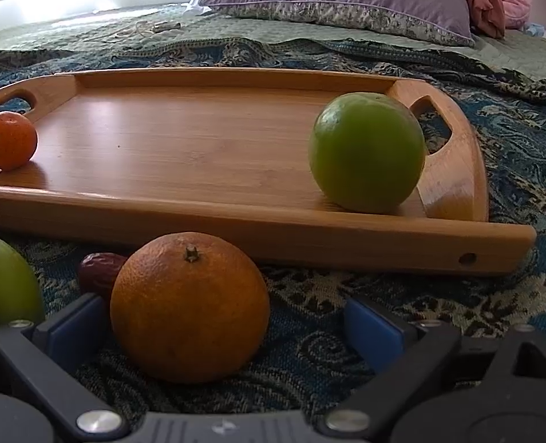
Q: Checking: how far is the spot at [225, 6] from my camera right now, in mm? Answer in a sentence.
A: Relative to the camera, the spot at [225, 6] sits at a depth of 974mm.
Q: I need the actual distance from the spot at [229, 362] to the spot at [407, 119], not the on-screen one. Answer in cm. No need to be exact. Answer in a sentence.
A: The direct distance between the spot at [229, 362] and the spot at [407, 119] works out to 13cm.
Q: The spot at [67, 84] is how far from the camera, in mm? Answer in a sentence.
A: Measured from the camera, the spot at [67, 84] is 378mm away.
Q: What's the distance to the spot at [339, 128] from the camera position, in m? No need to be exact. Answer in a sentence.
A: The camera is separated from the spot at [339, 128] by 0.19m.
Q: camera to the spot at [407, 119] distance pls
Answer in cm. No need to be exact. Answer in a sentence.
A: The estimated depth of the spot at [407, 119] from the camera is 18cm.
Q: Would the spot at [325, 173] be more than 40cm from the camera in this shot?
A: No.
